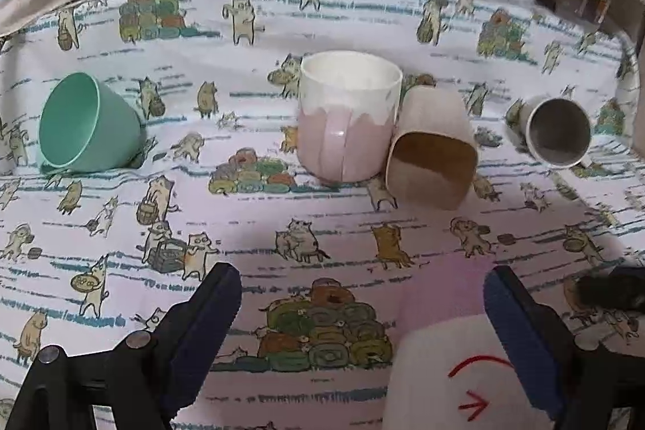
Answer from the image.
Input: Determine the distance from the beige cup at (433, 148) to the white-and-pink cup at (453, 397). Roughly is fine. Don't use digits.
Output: One hundred seventy-nine millimetres.
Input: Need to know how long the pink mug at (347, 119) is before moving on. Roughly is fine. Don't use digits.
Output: One hundred nineteen millimetres.
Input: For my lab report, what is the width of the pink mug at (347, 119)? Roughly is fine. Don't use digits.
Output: Seventy-seven millimetres.
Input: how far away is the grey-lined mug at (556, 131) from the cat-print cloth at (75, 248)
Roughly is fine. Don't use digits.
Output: Five hundred seventeen millimetres.
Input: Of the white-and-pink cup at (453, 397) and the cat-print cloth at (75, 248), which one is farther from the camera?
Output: The cat-print cloth.
